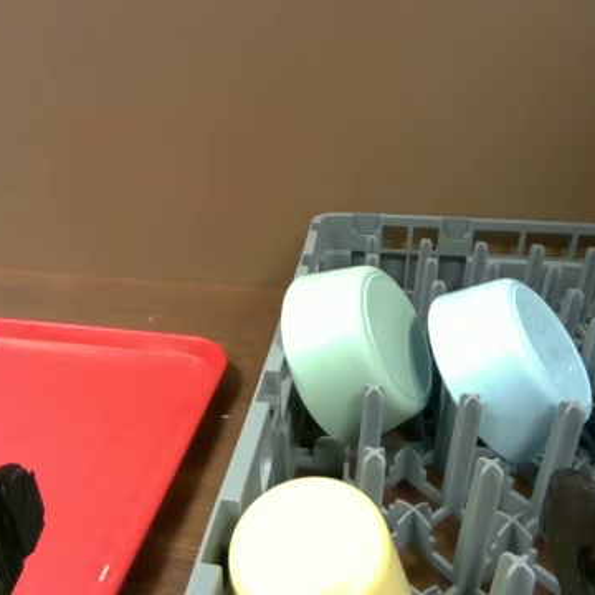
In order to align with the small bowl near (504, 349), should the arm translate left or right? The small bowl near (504, 349) is positioned to the gripper's right.
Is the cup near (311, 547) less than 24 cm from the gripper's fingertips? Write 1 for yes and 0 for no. 1
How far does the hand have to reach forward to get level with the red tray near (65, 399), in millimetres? To be level with the red tray near (65, 399), the gripper must still advance 290 mm.
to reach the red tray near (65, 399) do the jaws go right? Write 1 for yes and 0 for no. 0
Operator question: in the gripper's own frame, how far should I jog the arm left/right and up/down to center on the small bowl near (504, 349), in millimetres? Aligning the claw with the small bowl near (504, 349) in the gripper frame takes 120 mm to the right and 81 mm down.
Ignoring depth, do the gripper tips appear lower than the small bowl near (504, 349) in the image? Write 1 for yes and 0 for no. 1.
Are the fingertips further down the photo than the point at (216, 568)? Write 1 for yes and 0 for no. 0.
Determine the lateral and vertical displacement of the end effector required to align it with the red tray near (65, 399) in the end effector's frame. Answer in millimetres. The in-plane displacement from the gripper axis to the red tray near (65, 399) amounts to 185 mm to the left and 188 mm down.
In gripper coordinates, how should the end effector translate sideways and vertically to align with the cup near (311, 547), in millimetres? In the end effector's frame, pointing the fingers straight at the cup near (311, 547) calls for a shift of 7 mm to the right and 84 mm down.
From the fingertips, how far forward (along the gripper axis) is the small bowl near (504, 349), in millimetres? For the fingertips to be even with the small bowl near (504, 349), the arm must advance 190 mm.
